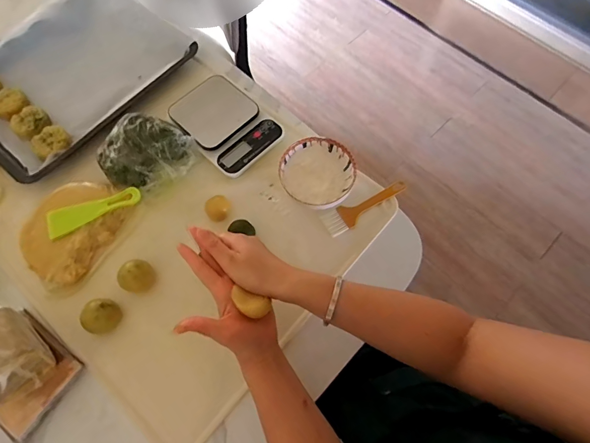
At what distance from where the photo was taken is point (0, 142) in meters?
0.627

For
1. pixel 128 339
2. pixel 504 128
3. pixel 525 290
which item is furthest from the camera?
pixel 504 128

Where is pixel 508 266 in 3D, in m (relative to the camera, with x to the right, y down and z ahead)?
(0.788, 0.166, 1.363)

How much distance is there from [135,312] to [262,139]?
33.5cm

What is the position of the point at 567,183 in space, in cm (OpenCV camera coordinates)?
(102.8, -14.1, 139.4)

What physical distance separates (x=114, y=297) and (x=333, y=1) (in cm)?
181.0

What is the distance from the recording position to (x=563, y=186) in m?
1.390

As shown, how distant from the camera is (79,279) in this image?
0.540 m

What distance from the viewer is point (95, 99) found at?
67.6cm

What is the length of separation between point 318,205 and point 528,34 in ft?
5.964

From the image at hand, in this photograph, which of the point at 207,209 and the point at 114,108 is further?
the point at 114,108

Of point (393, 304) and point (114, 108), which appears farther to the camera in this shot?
point (114, 108)

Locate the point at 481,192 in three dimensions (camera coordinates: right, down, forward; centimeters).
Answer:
(71.4, -11.1, 141.6)

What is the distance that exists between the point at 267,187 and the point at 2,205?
432 mm

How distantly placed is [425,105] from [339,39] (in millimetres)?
501

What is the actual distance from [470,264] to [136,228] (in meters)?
1.164

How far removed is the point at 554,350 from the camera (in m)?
0.326

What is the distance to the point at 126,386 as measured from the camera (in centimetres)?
49.3

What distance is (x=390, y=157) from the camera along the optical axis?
1520 millimetres

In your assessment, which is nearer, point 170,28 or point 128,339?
point 128,339

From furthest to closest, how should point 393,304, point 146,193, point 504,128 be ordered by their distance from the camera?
point 504,128
point 146,193
point 393,304

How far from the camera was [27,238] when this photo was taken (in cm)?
54.9

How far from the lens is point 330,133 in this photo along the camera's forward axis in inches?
59.58
